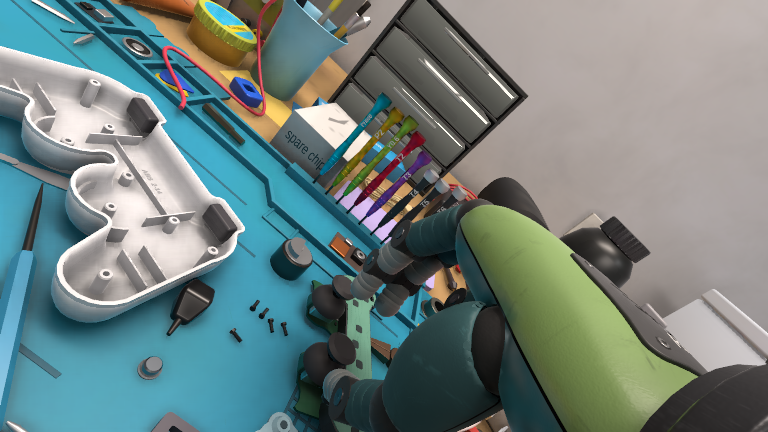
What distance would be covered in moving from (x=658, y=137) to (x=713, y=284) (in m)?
0.389

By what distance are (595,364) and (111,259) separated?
7.76 inches

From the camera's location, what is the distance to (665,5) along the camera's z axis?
68.6cm

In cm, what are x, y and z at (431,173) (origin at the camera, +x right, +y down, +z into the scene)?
(4.0, -3.6, 31.6)

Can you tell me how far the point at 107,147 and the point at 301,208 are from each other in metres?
0.140

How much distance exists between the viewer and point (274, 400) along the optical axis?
0.184 meters

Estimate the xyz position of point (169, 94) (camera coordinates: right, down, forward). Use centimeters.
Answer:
(-16.8, -9.5, 29.0)

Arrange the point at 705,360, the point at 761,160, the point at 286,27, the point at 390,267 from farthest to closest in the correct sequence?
the point at 761,160 → the point at 705,360 → the point at 286,27 → the point at 390,267

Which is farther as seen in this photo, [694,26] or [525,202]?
[694,26]

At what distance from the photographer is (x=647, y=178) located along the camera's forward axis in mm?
802

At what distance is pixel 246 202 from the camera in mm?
273

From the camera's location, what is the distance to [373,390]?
129 mm

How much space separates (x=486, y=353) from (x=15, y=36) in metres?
0.320

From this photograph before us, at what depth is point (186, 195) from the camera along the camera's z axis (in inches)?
8.84

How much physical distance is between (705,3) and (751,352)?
61.3cm

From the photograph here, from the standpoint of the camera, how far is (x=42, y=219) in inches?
6.54

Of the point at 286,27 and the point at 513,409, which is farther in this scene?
the point at 286,27

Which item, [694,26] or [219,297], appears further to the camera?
[694,26]

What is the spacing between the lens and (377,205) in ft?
1.108

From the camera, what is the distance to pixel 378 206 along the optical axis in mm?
338

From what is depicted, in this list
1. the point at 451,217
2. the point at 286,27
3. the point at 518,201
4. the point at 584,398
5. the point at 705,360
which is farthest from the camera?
the point at 705,360

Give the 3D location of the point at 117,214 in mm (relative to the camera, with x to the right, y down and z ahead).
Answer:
(-138, -1, 192)

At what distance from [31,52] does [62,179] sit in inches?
4.27
